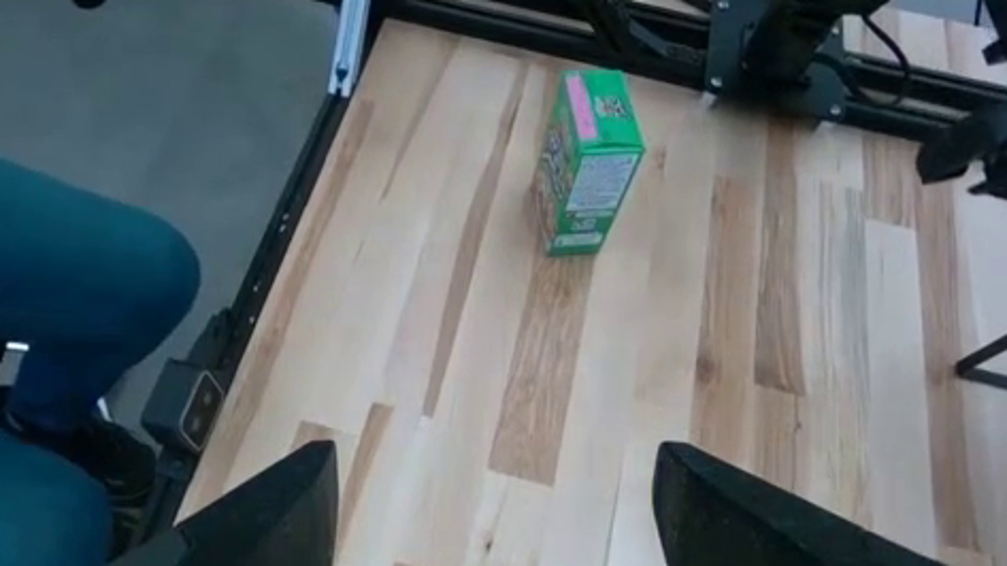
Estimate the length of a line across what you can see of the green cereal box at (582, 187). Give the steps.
Physical span ≈ 13.5 cm
Edges: (566, 254), (612, 70)
Span in pixels = √((612 - 566)² + (254 - 70)²) = 190 px
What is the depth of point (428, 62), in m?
0.633
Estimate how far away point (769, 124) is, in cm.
62.8
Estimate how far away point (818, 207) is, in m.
0.590
